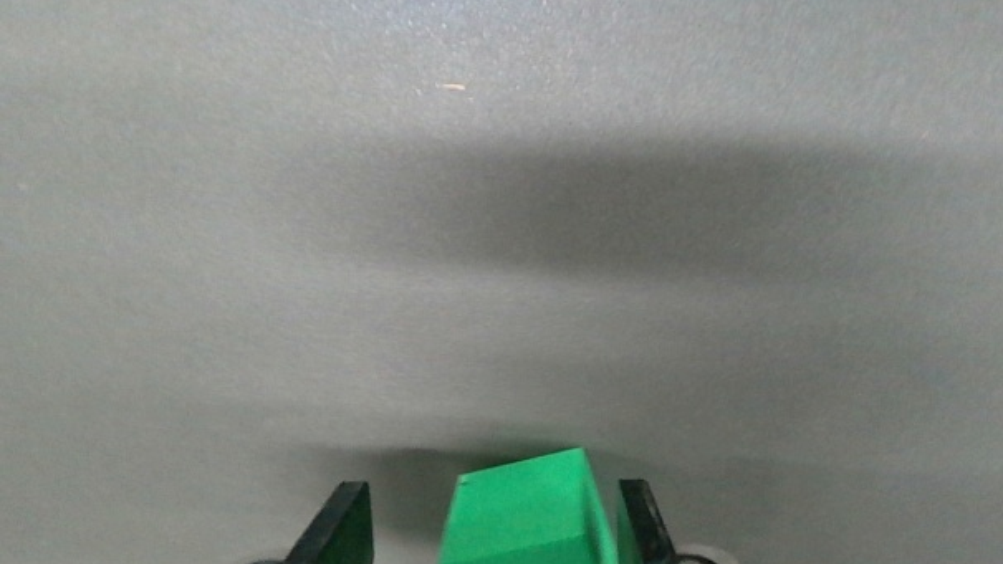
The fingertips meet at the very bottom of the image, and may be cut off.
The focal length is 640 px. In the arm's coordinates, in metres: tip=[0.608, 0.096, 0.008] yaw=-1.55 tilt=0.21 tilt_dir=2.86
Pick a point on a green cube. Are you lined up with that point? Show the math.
Green cube: at (530, 558)
Where the gripper would land: (494, 538)
Gap right in the image ~ 0.011 m
Gap up in the image ~ 0.011 m, after correcting for the viewing angle (in raw pixels, the point is below the landing spot)
Image right, in the arm's axes = (cos(yaw), sin(yaw)) = (cos(-1.55), sin(-1.55)) = (0.021, -1.000)
Image up, in the arm's axes = (-sin(yaw), cos(yaw)) = (1.000, 0.021)
Move = gap right * image right + gap up * image up = 0.011 * (0.021, -1.000) + 0.011 * (1.000, 0.021) = (0.011, -0.011) m
Target = tip + move = (0.608, 0.096) + (0.011, -0.011) = (0.619, 0.085) m
Length of the move = sqrt(0.011**2 + (-0.011)**2) = 0.016 m
Lined up (within 0.02 m)? 0.016 < 0.02, so yes
